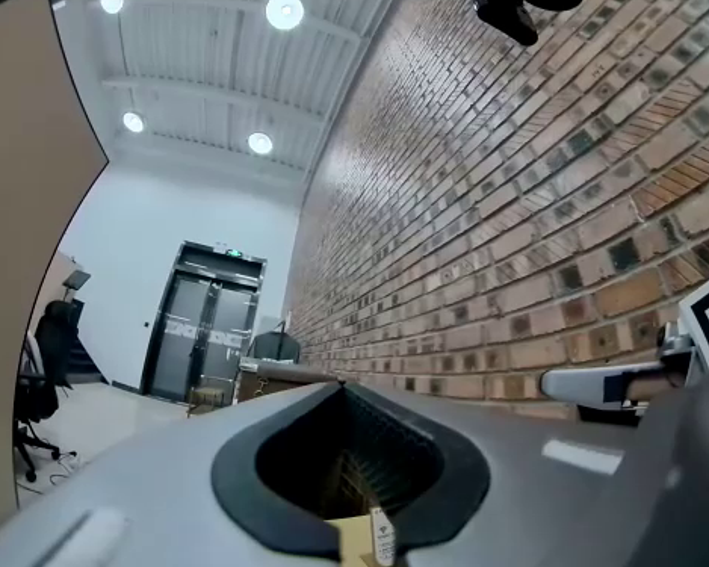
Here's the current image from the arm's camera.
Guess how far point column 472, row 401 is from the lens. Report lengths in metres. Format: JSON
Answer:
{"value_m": 0.46}
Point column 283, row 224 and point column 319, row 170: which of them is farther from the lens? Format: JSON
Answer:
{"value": "point column 283, row 224"}
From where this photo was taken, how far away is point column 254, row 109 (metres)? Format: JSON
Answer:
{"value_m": 4.02}
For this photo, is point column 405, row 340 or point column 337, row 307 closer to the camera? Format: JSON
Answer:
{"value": "point column 405, row 340"}
